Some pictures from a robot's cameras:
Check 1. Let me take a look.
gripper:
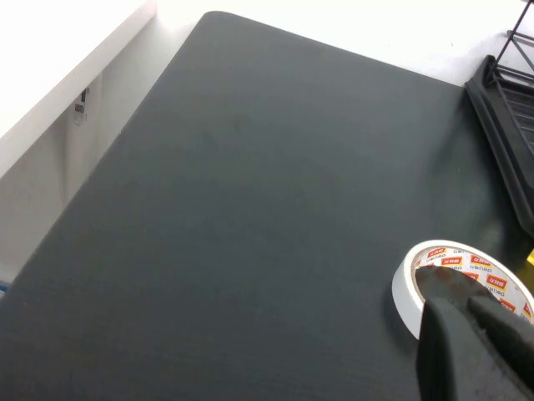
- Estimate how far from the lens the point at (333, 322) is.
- roughly 31 centimeters
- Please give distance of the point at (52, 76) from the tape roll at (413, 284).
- roughly 37 centimeters
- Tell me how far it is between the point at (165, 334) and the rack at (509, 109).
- roughly 46 centimeters
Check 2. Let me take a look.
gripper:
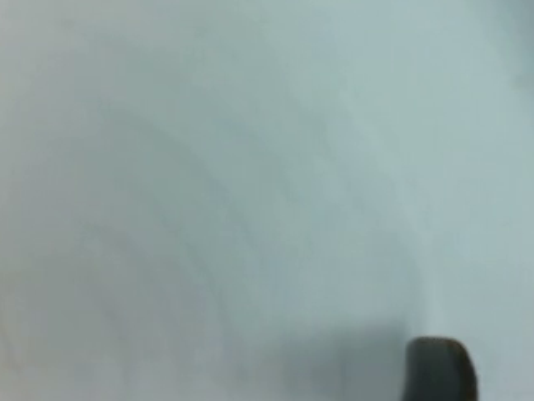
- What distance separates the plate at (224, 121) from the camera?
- roughly 13 centimeters
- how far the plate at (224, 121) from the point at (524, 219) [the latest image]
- roughly 4 centimeters
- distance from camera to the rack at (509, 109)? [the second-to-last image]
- roughly 55 centimeters
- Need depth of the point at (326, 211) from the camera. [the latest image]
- roughly 13 centimeters
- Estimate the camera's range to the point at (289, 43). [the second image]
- roughly 12 centimeters
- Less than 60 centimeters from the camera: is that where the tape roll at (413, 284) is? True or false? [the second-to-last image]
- true
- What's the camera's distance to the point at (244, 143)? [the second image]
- roughly 13 centimeters
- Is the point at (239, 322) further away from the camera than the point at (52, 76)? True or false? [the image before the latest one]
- false
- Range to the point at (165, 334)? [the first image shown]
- roughly 27 centimeters
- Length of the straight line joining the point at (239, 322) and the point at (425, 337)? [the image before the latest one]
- roughly 19 centimeters
